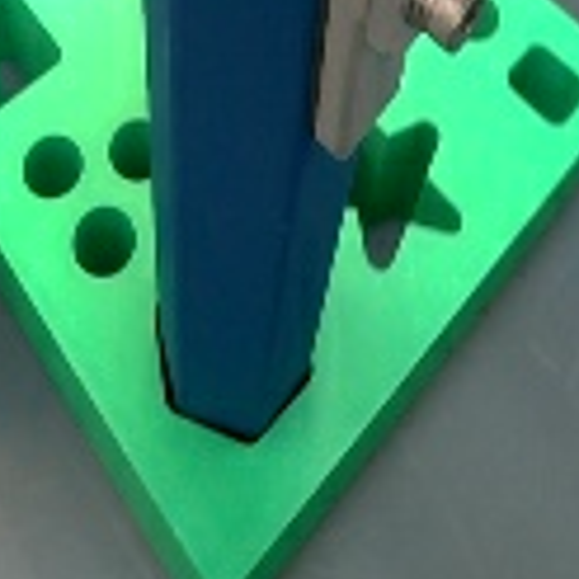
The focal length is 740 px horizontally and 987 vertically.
Q: Find the real distance, not the image one, between the surface at (138, 383) and the blue bar near (237, 87). Round it.
A: Roughly 5 in.
Q: How far does the camera sit from the blue bar near (237, 87)? Round it.
A: Its depth is about 5 in.
Q: Given the surface at (510, 7) and the surface at (101, 393), return the one farther from the camera.
A: The surface at (510, 7) lies farther out.
Q: Can you tell how far the surface at (91, 468) is from the camera? Round it.
A: Approximately 11 in.
